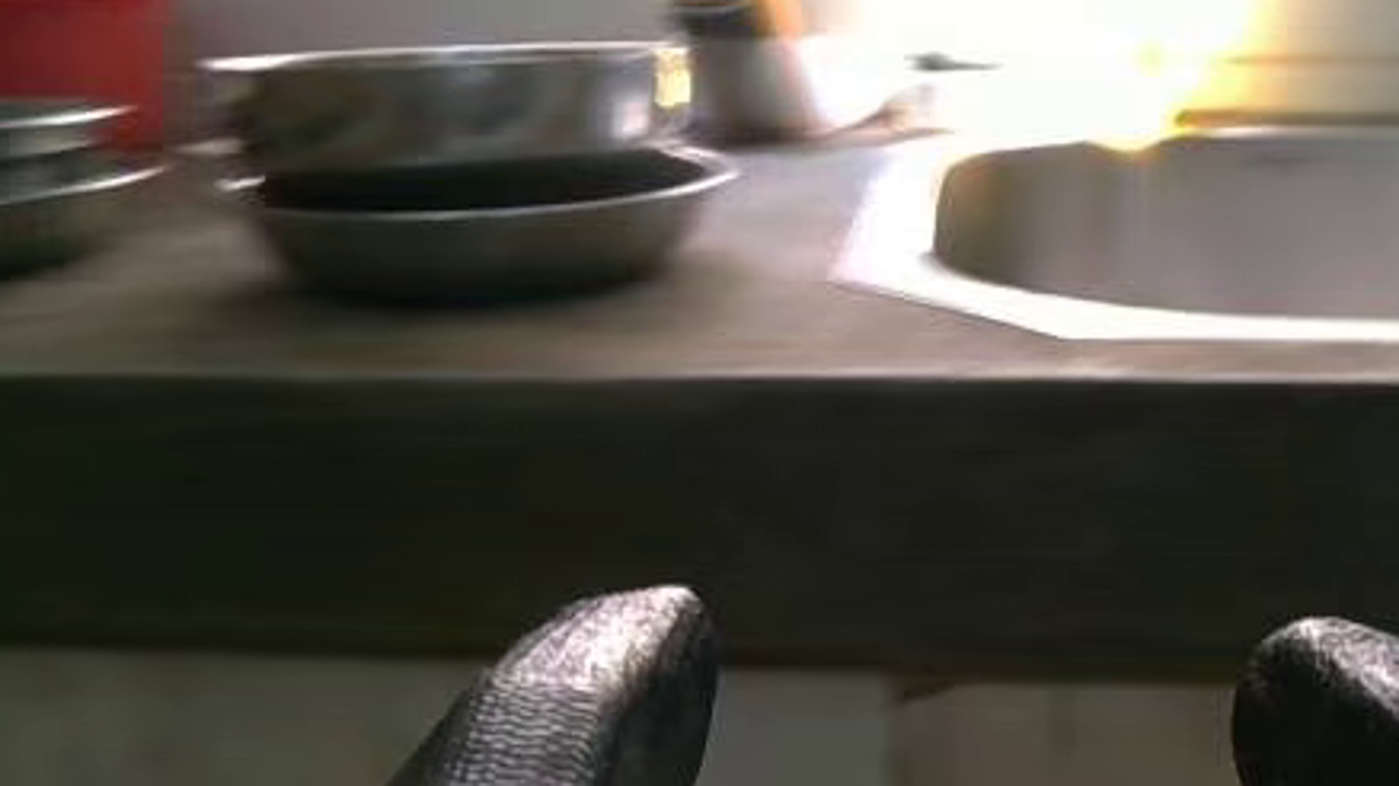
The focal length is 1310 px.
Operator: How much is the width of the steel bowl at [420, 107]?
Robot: 1.2 in.
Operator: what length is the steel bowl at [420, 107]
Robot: 5.2 in.
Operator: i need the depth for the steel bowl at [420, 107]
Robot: 14.3 in.
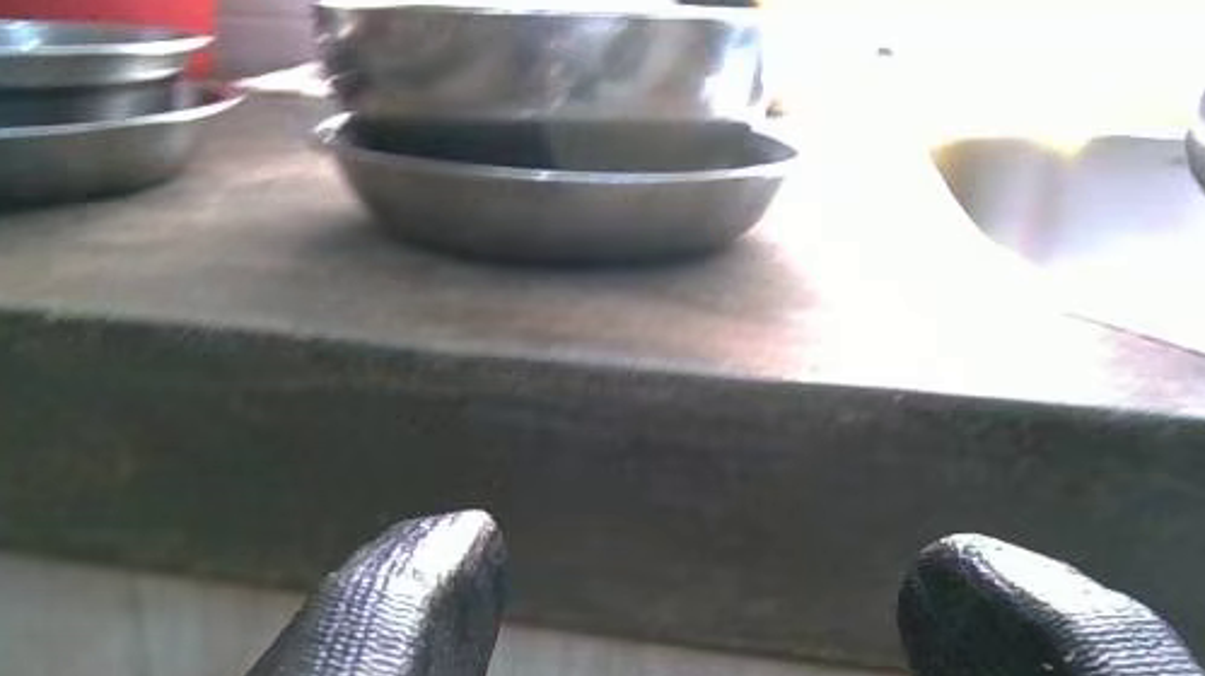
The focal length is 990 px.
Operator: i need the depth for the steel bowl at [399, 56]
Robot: 10.7 in.
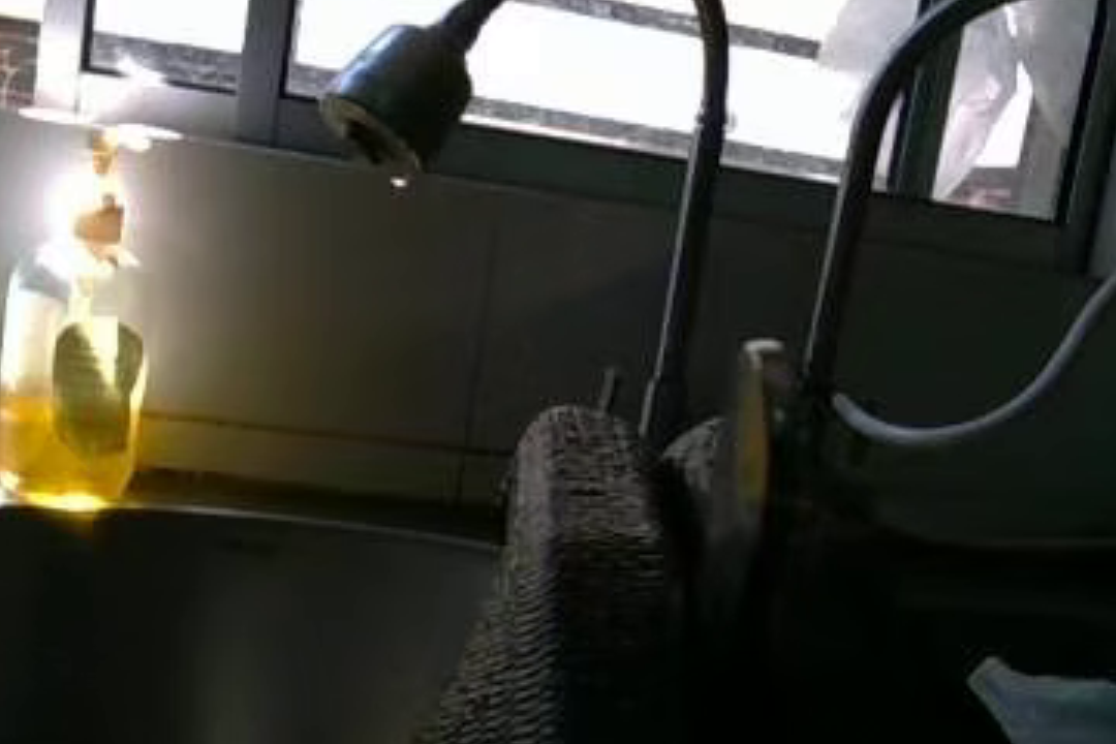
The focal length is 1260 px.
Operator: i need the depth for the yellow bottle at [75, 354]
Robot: 24.5 in.
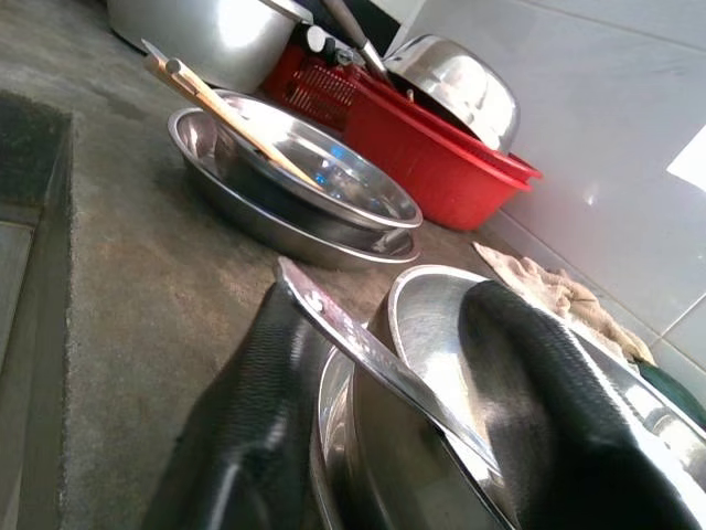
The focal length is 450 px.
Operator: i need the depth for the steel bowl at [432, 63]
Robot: 20.9 in.
